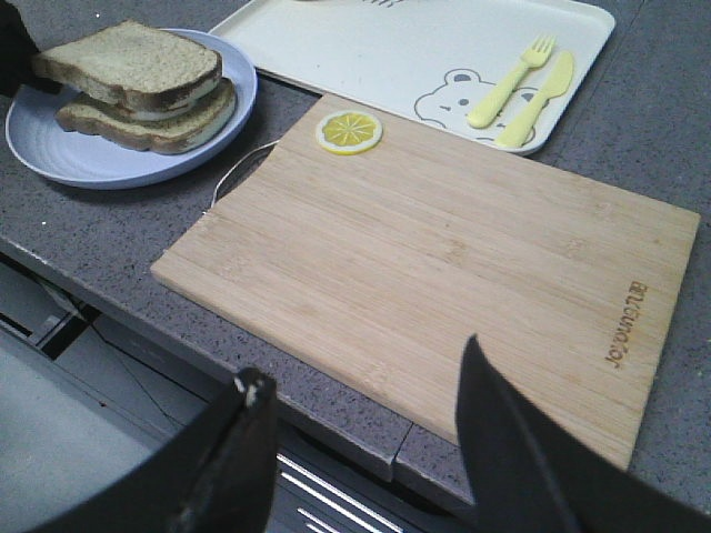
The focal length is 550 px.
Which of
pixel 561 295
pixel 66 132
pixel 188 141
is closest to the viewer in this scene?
pixel 561 295

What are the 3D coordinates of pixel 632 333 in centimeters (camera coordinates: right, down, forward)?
(17.5, 5.0, 34.5)

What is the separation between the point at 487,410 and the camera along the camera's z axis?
0.302 feet

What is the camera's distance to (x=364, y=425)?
33.2cm

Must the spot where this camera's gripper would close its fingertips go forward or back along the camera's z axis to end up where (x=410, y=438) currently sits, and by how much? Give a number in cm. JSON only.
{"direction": "forward", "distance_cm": 21.0}

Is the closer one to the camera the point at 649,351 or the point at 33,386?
the point at 649,351

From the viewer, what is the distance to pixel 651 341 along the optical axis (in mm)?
341

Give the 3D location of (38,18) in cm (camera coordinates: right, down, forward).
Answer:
(-37.8, -28.3, 66.3)

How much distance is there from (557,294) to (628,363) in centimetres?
5.9

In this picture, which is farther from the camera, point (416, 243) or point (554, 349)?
point (416, 243)

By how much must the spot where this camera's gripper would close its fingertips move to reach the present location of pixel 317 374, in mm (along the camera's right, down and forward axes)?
(-26, 47, 238)

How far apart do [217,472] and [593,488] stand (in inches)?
1.91

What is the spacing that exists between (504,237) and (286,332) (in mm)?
172

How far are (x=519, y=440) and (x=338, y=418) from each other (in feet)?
0.877

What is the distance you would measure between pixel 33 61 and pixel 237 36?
21.0cm

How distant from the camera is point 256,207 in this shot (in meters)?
0.429

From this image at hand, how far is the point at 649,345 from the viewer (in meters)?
0.339

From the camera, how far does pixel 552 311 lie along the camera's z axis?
0.357 m

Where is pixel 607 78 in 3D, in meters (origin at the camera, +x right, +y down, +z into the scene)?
(0.249, -0.171, 0.538)

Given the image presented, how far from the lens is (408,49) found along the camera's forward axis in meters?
0.579

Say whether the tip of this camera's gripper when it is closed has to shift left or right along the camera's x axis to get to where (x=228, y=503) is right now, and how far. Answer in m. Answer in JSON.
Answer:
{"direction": "left", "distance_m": 0.019}

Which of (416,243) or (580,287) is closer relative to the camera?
(580,287)

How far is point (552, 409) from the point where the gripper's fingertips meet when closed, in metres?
0.237

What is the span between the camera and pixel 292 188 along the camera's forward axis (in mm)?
440

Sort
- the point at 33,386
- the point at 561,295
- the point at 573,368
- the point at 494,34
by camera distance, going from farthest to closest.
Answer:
the point at 33,386
the point at 494,34
the point at 561,295
the point at 573,368

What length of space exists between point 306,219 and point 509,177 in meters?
0.165

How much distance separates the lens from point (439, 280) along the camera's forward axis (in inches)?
14.83
